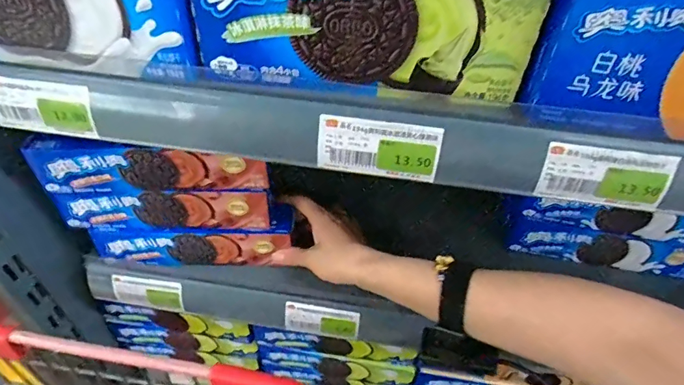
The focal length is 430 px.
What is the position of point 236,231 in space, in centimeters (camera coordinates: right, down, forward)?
(-11.1, 4.1, 45.4)

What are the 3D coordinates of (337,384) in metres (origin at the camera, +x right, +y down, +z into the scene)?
(-0.006, 0.271, 0.610)

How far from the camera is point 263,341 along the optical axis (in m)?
0.563

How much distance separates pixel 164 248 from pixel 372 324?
23.8 cm

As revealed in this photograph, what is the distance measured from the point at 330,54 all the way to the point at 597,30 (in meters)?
0.154

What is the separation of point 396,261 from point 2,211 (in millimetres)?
375

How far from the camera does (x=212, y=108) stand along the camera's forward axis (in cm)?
30.7

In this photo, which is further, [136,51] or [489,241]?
[489,241]

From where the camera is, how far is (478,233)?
0.528 metres

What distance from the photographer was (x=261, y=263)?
48.2 cm

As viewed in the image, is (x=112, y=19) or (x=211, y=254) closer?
(x=112, y=19)

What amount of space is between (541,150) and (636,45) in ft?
0.253

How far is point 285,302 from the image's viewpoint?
0.467 m

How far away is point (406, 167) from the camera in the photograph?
0.984 feet

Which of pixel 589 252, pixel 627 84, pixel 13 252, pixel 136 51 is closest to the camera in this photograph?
pixel 627 84

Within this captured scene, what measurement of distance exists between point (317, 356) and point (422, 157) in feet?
1.208

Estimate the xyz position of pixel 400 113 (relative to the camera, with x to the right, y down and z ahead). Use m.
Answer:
(0.040, -0.054, 0.295)

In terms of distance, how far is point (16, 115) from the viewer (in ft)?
1.048

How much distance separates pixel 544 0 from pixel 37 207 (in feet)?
1.616

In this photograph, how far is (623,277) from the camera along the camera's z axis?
1.683 ft

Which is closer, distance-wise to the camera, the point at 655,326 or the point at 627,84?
the point at 627,84

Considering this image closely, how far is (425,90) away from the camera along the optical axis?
288 mm

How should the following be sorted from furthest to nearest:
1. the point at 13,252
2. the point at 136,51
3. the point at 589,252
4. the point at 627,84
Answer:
1. the point at 589,252
2. the point at 13,252
3. the point at 136,51
4. the point at 627,84
